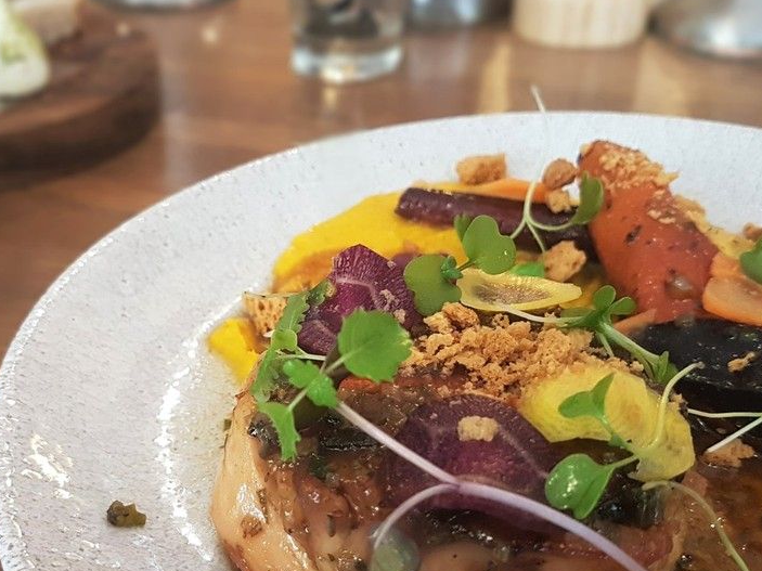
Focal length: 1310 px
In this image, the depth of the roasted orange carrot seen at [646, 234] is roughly 31 cm.
